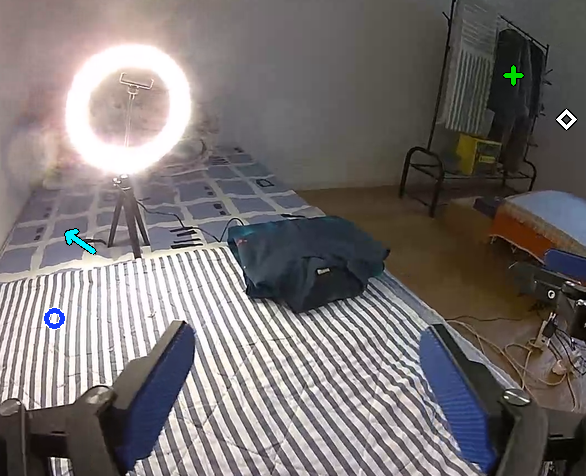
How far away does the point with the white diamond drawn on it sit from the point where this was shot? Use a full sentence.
The point with the white diamond drawn on it has a depth from the camera of 232.6 cm.
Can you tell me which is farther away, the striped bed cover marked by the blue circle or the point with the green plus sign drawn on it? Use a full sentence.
Of the two, the striped bed cover marked by the blue circle and the point with the green plus sign drawn on it, the farther is the point with the green plus sign drawn on it.
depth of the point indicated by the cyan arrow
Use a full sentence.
The depth of the point indicated by the cyan arrow is 81.8 cm.
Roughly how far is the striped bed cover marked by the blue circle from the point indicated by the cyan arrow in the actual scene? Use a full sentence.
The vector from the striped bed cover marked by the blue circle to the point indicated by the cyan arrow has a length of 35.8 cm.
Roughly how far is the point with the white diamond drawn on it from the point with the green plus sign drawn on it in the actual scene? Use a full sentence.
The vector from the point with the white diamond drawn on it to the point with the green plus sign drawn on it has a length of 111.4 cm.
